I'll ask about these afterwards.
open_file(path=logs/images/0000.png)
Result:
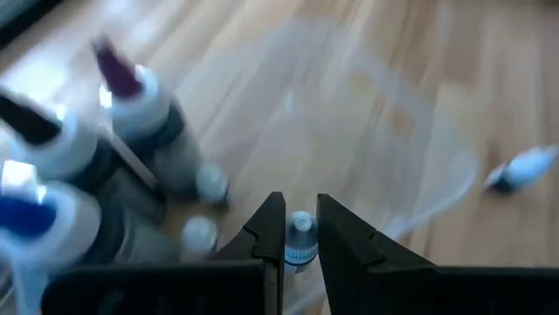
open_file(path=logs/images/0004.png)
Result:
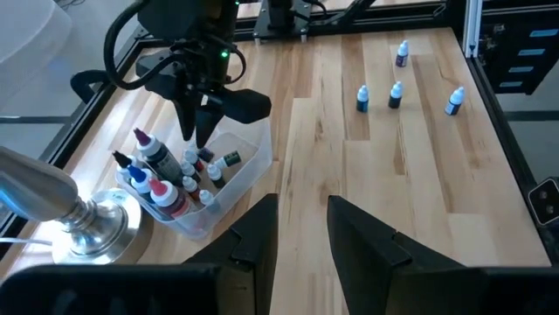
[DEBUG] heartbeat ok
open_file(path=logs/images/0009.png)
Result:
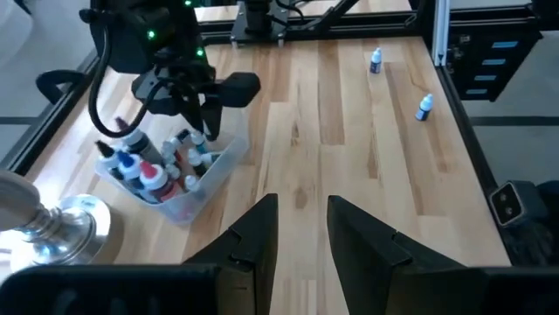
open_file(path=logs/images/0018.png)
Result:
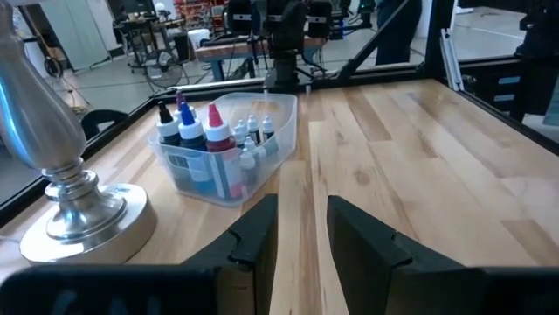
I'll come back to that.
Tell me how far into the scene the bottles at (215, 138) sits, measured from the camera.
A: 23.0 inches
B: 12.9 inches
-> B
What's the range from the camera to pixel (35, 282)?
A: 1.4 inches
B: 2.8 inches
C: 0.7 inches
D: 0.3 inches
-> A
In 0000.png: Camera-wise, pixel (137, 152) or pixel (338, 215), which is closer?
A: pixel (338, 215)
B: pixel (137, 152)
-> A
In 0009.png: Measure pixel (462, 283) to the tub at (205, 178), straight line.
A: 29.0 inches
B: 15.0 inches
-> B
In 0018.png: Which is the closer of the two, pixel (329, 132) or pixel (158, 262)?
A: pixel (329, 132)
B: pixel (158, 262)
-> B
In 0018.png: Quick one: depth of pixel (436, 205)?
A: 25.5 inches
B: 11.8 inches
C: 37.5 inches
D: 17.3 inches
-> B
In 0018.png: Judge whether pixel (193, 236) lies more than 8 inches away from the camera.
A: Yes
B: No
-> A
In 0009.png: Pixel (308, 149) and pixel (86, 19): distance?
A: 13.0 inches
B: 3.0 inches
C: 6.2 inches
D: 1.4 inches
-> A
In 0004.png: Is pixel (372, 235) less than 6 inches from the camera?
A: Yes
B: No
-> A
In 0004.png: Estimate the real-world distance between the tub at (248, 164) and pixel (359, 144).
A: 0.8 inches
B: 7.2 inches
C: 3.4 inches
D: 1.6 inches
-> B
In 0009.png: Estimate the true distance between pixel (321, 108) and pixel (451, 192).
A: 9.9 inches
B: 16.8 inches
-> A
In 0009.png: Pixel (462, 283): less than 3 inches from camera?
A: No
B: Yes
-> B
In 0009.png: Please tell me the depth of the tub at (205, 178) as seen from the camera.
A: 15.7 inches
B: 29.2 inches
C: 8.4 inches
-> A
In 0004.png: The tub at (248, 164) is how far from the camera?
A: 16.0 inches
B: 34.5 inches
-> A
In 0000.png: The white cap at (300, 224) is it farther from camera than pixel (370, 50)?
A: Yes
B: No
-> B
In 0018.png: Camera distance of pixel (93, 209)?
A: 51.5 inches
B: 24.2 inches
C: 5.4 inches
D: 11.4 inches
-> D
